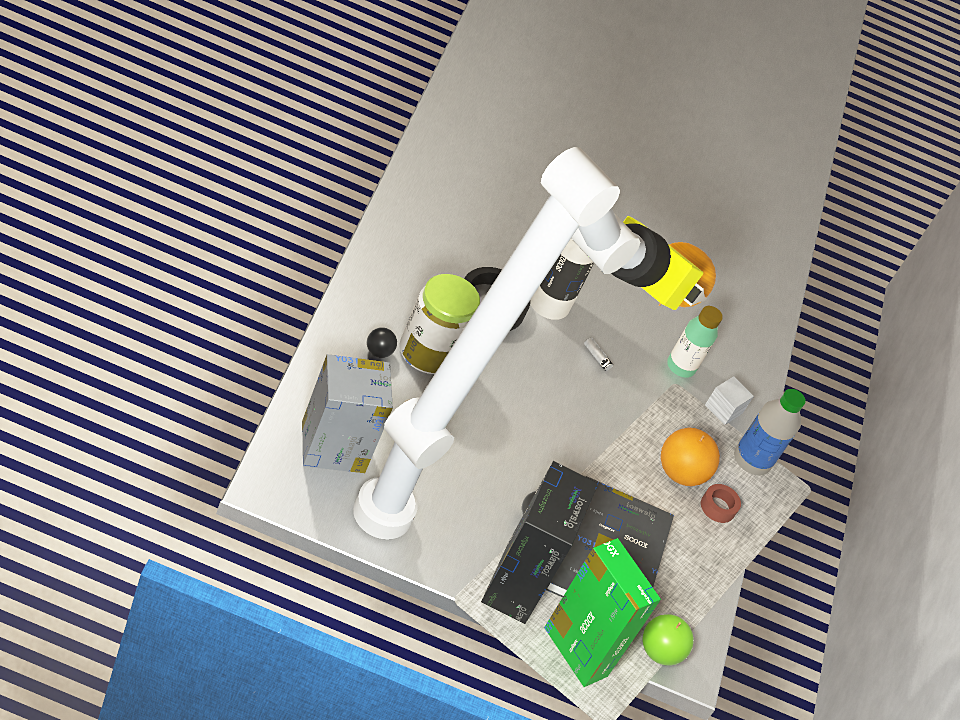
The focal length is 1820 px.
<question>distance from camera to the cube seen at (729,400), in centimetres? A rough figure will do.</question>
<answer>246</answer>
<question>What's the depth to the ball seen at (381,342), in centimetres? A rough figure will do.</question>
<answer>235</answer>
<question>Depth of the bottle seen at (695,342) from the viewer, in centimetres? A rough figure will do.</question>
<answer>247</answer>
<question>Give me the range from the camera to the surface at (362,489). Use centimetres. A rough figure will do.</question>
<answer>219</answer>
<question>The surface at (342,403) or the surface at (782,336): which one is nearer the camera?</question>
<answer>surface at (342,403)</answer>
<question>Where along the depth axis is the surface at (408,360), counting from the camera, in centimetres? A rough figure will do.</question>
<answer>238</answer>
<question>I'd like the distance from the camera to the surface at (770,407). Use centimetres. A rough figure will do.</question>
<answer>238</answer>
<question>Give the depth of the surface at (485,300) relative to the camera. Use centimetres. A rough figure will do.</question>
<answer>197</answer>
